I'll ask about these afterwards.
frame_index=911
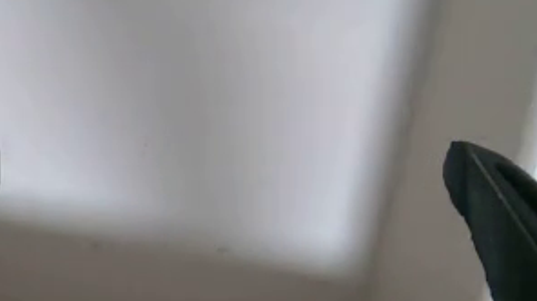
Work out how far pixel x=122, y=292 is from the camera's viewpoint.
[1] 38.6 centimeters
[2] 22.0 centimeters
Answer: [1] 38.6 centimeters
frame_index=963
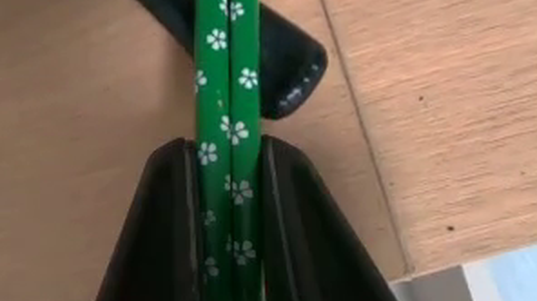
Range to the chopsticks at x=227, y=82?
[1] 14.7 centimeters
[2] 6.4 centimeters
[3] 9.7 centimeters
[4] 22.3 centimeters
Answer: [1] 14.7 centimeters
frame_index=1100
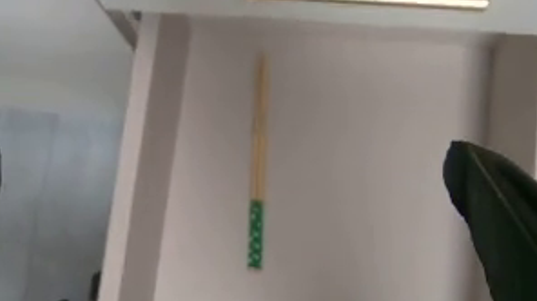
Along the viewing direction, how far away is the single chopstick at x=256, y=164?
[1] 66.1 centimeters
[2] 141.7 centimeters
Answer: [1] 66.1 centimeters
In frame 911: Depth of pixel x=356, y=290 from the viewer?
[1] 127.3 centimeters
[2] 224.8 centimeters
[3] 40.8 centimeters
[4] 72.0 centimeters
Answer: [3] 40.8 centimeters
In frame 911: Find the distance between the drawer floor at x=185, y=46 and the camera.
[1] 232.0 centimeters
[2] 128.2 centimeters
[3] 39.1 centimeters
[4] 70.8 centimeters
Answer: [3] 39.1 centimeters
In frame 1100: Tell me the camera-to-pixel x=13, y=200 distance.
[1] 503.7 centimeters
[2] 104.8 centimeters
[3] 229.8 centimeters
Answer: [2] 104.8 centimeters
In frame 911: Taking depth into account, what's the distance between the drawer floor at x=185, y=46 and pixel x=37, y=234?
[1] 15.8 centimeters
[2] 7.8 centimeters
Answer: [1] 15.8 centimeters
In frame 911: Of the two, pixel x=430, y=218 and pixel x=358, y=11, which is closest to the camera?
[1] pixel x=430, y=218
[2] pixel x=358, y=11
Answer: [1] pixel x=430, y=218
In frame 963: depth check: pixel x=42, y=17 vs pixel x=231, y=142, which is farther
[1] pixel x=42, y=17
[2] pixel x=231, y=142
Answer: [1] pixel x=42, y=17
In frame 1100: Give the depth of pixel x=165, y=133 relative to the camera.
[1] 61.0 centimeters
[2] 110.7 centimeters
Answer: [1] 61.0 centimeters
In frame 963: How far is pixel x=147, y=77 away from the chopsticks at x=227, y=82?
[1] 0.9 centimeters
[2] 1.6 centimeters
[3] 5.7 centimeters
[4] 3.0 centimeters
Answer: [4] 3.0 centimeters
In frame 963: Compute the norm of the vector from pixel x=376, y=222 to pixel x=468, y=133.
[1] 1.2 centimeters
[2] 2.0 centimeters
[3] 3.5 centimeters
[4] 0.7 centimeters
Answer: [3] 3.5 centimeters
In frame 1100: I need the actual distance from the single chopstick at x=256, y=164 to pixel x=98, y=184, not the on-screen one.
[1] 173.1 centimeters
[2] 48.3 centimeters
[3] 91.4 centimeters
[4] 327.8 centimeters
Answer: [2] 48.3 centimeters
